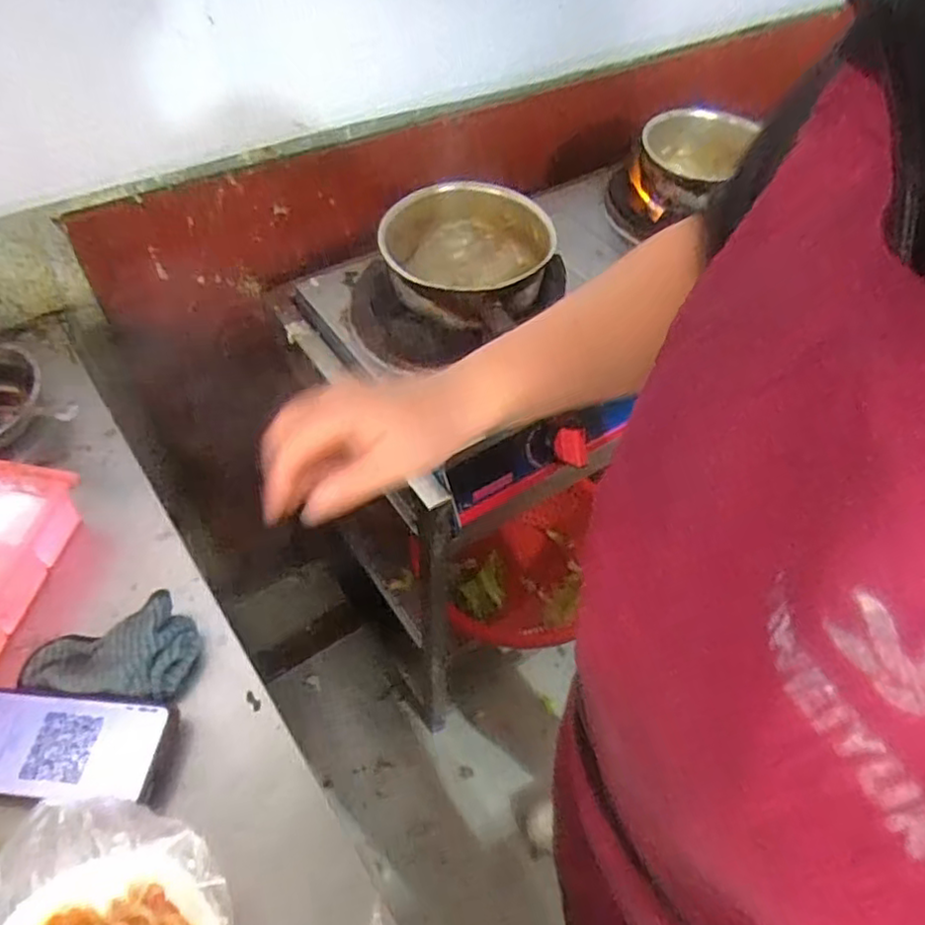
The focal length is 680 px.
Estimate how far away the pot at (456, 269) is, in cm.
78.6
